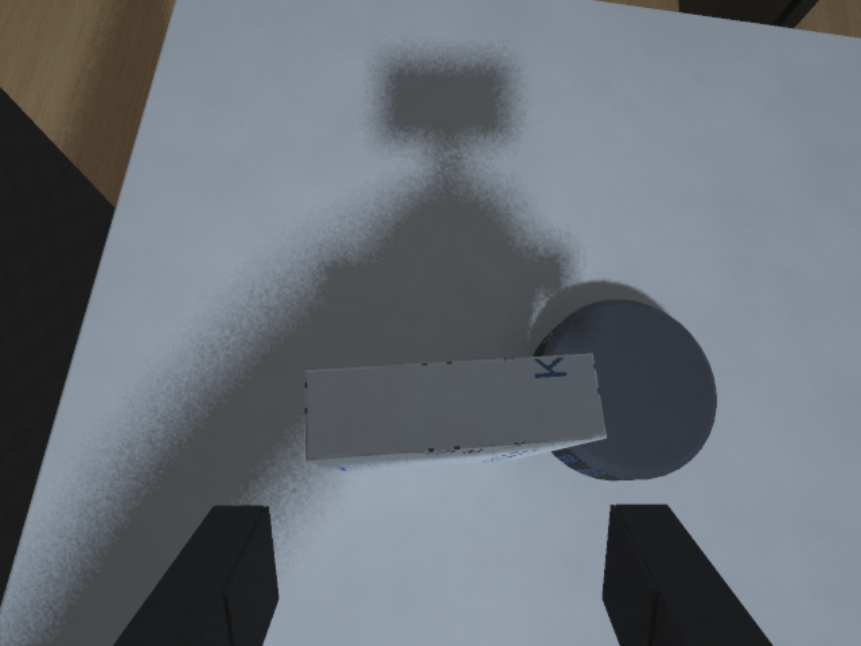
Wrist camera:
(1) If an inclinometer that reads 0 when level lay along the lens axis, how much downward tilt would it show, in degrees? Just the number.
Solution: 73
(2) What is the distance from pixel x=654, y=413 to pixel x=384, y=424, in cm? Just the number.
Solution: 15.0
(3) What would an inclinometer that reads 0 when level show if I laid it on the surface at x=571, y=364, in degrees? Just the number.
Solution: 1
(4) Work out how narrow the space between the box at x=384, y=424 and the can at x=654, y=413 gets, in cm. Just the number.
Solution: 0.9
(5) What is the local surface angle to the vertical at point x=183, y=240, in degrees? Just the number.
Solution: 90
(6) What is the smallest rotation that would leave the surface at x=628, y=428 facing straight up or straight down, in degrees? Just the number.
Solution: 0
